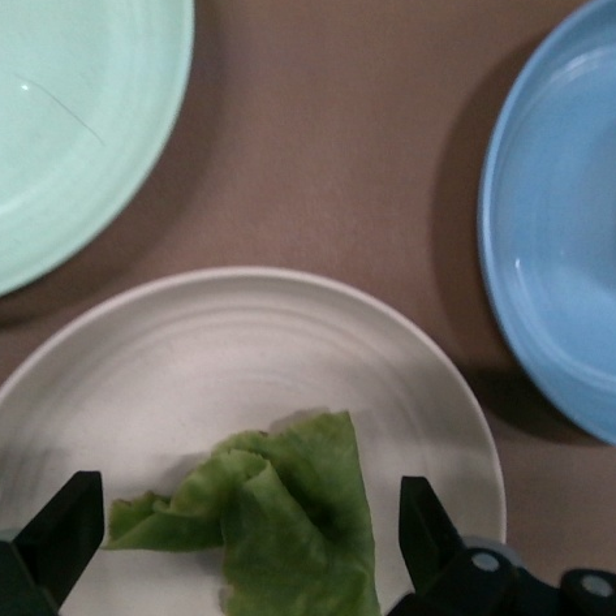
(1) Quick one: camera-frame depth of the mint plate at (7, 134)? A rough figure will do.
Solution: 171 mm.
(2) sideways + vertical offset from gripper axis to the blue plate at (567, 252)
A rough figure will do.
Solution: Right 134 mm, up 82 mm.
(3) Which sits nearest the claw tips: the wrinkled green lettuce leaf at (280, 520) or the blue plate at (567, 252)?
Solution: The wrinkled green lettuce leaf.
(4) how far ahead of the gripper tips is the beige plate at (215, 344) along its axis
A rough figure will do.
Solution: 25 mm.
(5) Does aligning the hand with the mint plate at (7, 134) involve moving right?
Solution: No.
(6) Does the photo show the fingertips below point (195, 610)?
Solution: No.
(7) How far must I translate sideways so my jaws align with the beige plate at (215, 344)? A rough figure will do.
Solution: Left 15 mm.
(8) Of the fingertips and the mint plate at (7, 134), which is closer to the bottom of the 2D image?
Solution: The fingertips.
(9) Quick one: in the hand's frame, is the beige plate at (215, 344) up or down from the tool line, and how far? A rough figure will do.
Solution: Up 47 mm.
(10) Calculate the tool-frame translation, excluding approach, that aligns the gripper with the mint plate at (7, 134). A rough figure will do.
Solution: Left 84 mm, up 121 mm.
